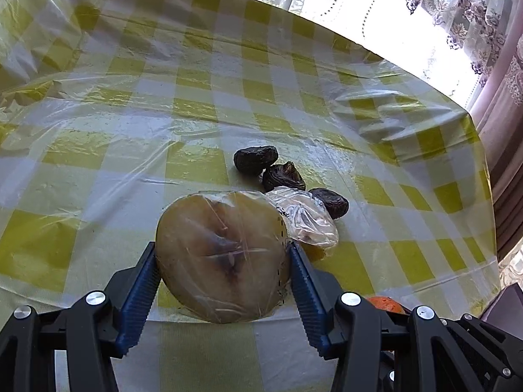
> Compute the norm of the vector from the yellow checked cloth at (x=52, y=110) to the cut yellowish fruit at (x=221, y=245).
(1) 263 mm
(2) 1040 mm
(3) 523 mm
(1) 263 mm
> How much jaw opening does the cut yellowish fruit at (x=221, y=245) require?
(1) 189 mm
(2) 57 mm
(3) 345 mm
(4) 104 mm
(2) 57 mm
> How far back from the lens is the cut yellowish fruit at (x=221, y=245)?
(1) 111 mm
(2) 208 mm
(1) 111 mm
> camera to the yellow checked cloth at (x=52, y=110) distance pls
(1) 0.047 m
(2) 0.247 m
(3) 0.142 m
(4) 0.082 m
(2) 0.247 m
